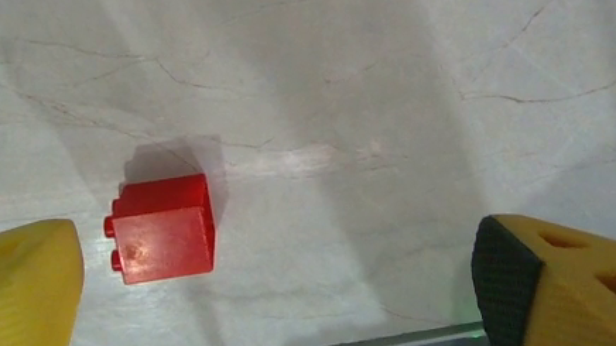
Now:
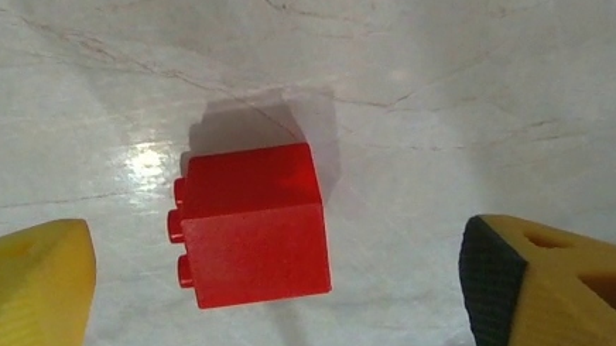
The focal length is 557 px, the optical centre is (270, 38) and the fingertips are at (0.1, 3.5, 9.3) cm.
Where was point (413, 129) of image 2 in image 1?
[276, 163]
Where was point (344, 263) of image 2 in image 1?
[237, 265]
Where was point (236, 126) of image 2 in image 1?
[155, 163]
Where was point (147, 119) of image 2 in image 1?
[95, 158]
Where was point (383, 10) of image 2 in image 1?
[248, 83]
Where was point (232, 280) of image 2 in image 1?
[145, 263]
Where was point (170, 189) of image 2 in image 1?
[109, 206]
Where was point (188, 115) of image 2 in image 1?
[123, 155]
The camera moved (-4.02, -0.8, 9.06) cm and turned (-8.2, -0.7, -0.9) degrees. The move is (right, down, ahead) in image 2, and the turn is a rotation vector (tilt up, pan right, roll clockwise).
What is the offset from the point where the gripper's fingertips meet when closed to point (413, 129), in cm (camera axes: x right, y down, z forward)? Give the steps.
Same point in image 1: (276, 163)
Lens distortion: small
Without the rotation = (276, 163) rotated by (8.2, 0.7, 0.9) degrees = (281, 81)
Parallax in x = 281 - 413 = -132 px
Pixels from centre = 281 - 270 = 11 px
Depth = (focal length * move right - pixels from centre * move ahead) / parallax = (557 * (-4.02) - 11 * 9.06) / (-132) = (-2239.14 - 99.66) / (-132) = -2338.8 / (-132) = 17.7 cm
Right of the camera = (x - centre x) * depth / focal length = (413 - 270) * 17.7 / 557 = 4.5 cm
Down from the camera = (y - centre y) * depth / focal length = (129 - 38) * 17.7 / 557 = 2.9 cm
From the fingertips = (right, down, depth) - fingertips = (4.5, 2.9, 17.7) - (0.1, 3.5, 9.3) = (4.4, -0.6, 8.4) cm
If I closed now, would that point be between the fingertips? no
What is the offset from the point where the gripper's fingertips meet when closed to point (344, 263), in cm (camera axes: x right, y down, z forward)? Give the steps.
Same point in image 1: (237, 265)
Lens distortion: small
Without the rotation = (237, 265) rotated by (8.2, 0.7, 0.9) degrees = (242, 176)
Parallax in x = 242 - 344 = -102 px
Pixels from centre = 242 - 270 = -28 px
Depth = (focal length * move right - pixels from centre * move ahead) / parallax = (557 * (-4.02) - (-28) * 9.06) / (-102) = (-2239.14 - (-253.68)) / (-102) = -1985.46 / (-102) = 19.5 cm
Right of the camera = (x - centre x) * depth / focal length = (344 - 270) * 19.5 / 557 = 2.6 cm
Down from the camera = (y - centre y) * depth / focal length = (263 - 38) * 19.5 / 557 = 7.9 cm
From the fingertips = (right, down, depth) - fingertips = (2.6, 7.9, 19.5) - (0.1, 3.5, 9.3) = (2.5, 4.4, 10.2) cm
If I closed now, would that point be between the fingertips? no
